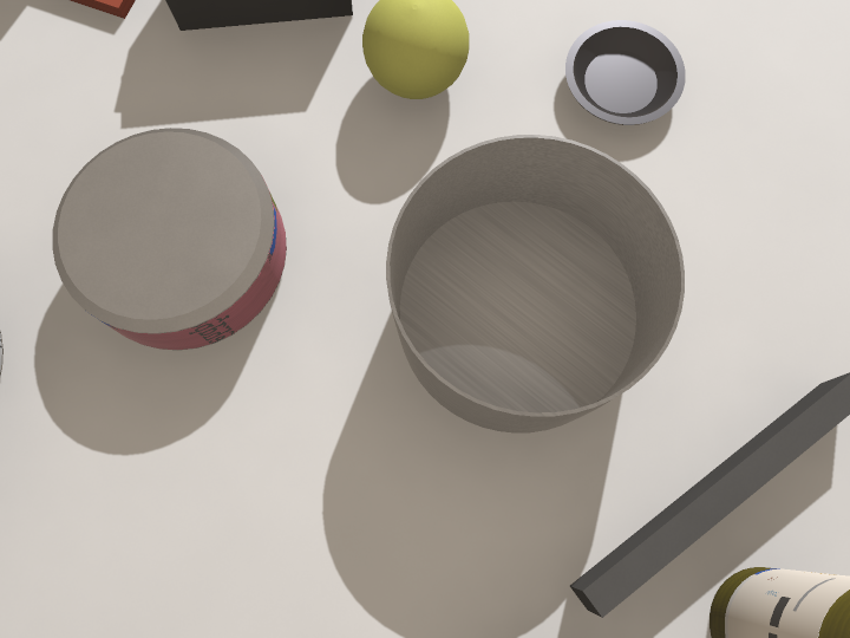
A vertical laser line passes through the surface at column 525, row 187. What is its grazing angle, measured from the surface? 2°
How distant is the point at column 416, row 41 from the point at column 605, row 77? 3.7 in
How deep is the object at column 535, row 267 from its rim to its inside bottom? 2.0 in
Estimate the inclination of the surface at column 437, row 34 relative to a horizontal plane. 36°
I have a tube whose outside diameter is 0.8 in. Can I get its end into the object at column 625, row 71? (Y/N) Y
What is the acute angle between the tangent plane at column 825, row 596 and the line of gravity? 0°
